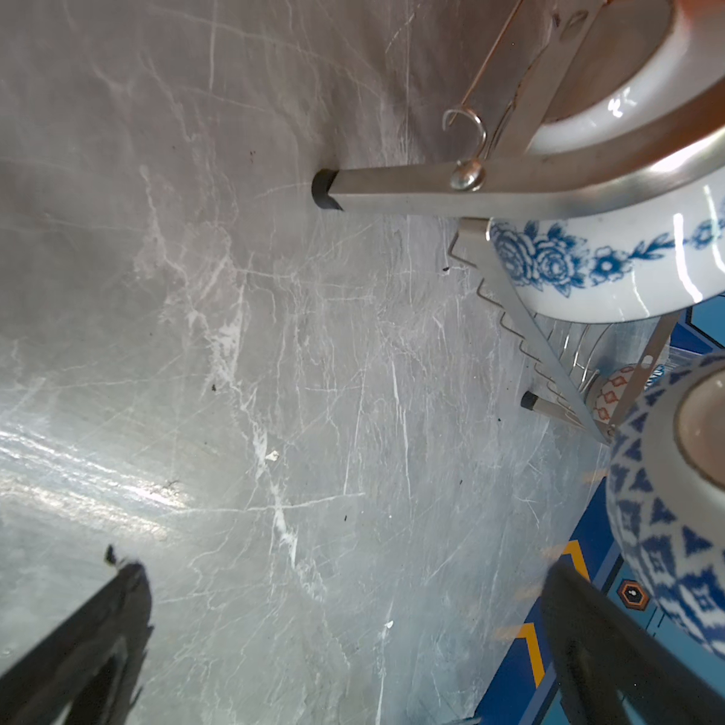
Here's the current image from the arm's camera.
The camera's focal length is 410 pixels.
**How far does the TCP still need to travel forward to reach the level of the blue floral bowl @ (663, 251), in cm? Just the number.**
6.3

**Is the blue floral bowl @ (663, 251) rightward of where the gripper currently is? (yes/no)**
Yes.

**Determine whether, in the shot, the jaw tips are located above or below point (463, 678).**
Above.

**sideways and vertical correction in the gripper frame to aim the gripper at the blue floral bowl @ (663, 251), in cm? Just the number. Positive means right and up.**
9.8, 5.9

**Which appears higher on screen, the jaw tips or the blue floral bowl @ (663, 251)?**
The blue floral bowl @ (663, 251).

